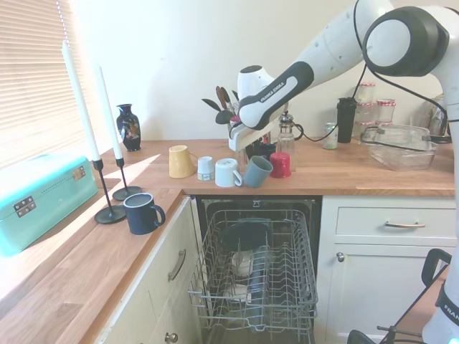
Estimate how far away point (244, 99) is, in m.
0.776
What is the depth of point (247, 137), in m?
0.960
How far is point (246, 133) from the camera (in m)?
0.948
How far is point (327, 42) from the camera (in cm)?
59.2
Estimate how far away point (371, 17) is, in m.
0.522
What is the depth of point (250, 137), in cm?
97.1
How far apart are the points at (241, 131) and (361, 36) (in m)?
0.452
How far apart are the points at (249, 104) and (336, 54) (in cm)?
24.5
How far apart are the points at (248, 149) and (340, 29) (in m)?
0.523
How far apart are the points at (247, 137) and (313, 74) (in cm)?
36.2
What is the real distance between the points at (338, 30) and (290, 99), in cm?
17.5
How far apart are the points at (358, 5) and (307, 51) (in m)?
0.131
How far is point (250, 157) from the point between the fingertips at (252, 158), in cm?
2.5
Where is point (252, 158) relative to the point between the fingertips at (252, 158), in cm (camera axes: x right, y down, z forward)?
-0.5, -0.1, -2.7
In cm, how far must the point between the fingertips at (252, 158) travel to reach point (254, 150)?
3.7
